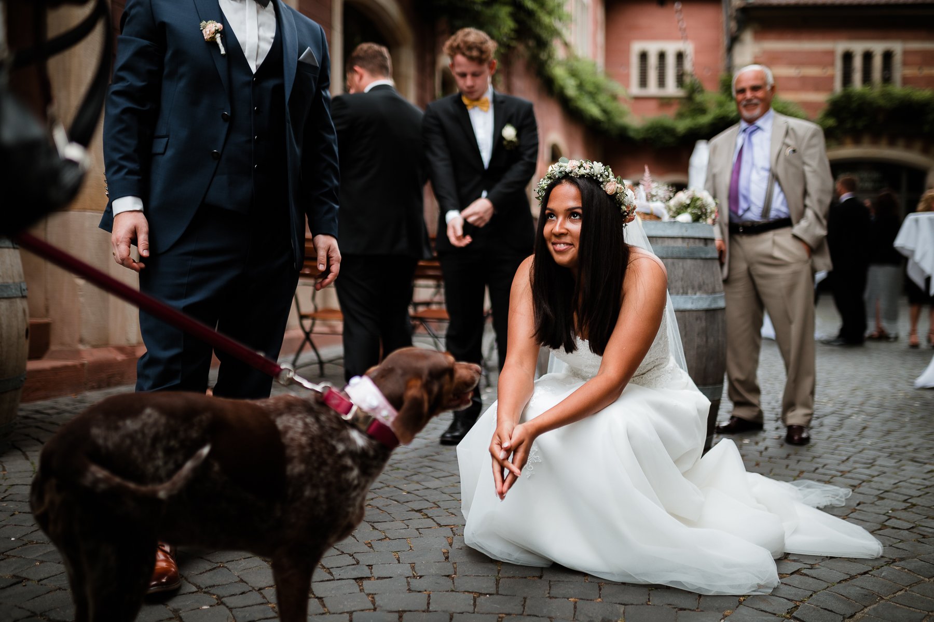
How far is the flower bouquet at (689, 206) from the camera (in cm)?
428.9
